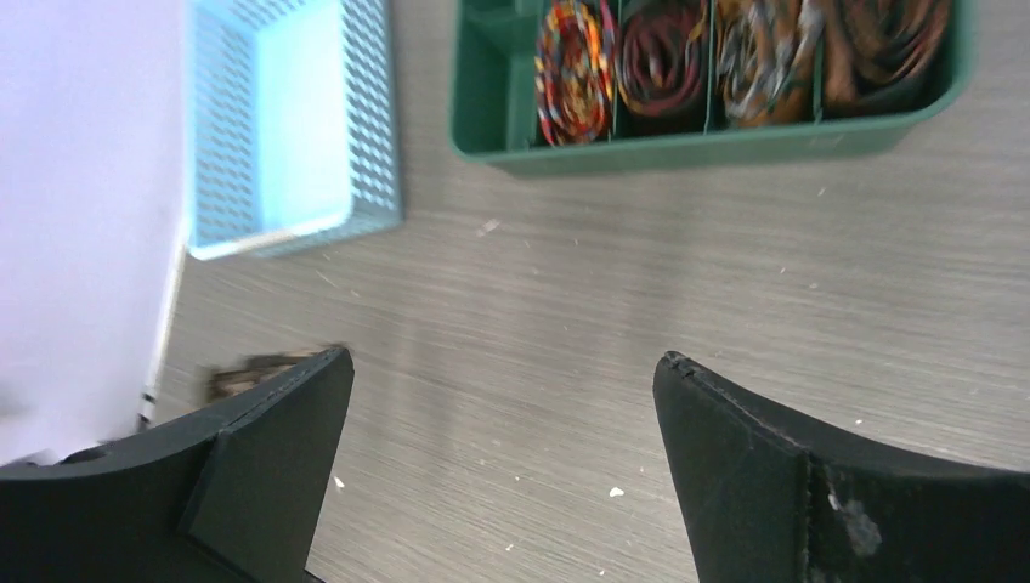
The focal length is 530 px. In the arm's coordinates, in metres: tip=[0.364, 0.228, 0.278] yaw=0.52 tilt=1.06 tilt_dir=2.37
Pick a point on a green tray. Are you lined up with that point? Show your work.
Green tray: at (494, 128)
Where the gripper would land, going straight down: (662, 361)
Gap right in the picture ≈ -0.126 m
Gap up in the picture ≈ 0.194 m
Picture right, in the arm's axes = (cos(yaw), sin(yaw)) = (cos(0.52), sin(0.52)) = (0.868, 0.497)
Picture up, in the arm's axes = (-sin(yaw), cos(yaw)) = (-0.497, 0.868)
Move = gap right × picture right + gap up × picture up = -0.126 × (0.868, 0.497) + 0.194 × (-0.497, 0.868) = (-0.206, 0.106) m
New position = tip + move = (0.364, 0.228) + (-0.206, 0.106) = (0.158, 0.334) m
Length of the move = √((-0.206)² + 0.106²) = 0.232 m
Lined up (within 0.02 m)? 0.232 ≥ 0.02, so no
